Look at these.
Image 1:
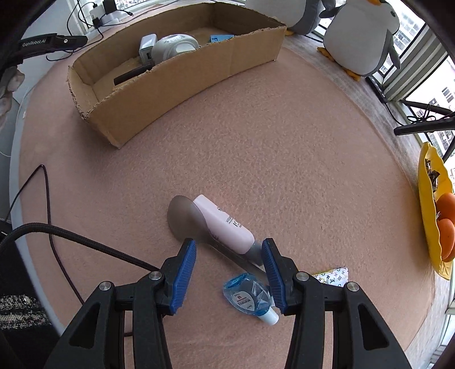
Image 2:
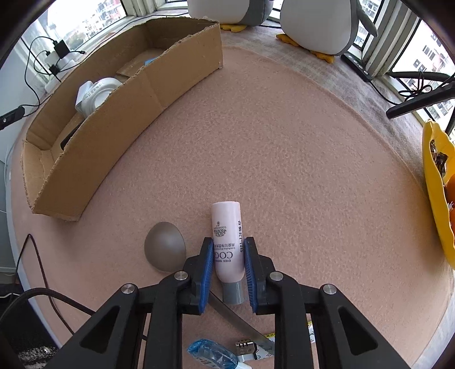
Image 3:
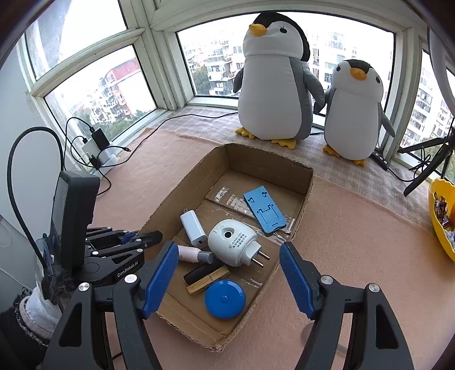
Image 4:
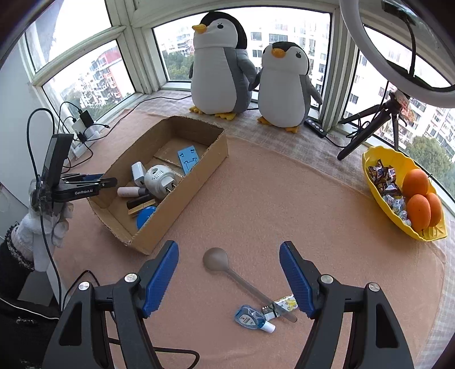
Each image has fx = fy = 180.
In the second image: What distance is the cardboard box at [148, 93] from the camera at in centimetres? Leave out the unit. 12.0
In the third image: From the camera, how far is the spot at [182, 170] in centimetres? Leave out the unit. 36.6
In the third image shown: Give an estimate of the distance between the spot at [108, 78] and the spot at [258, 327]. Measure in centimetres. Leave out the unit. 74.4
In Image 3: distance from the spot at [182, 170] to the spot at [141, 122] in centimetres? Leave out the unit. 36.9
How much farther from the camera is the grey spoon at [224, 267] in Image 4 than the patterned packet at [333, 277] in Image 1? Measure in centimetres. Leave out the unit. 11.3
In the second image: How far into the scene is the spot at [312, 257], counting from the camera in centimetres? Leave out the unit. 12.1
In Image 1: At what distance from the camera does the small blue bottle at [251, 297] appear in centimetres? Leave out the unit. 11.1
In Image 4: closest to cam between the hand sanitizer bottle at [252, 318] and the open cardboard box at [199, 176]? hand sanitizer bottle
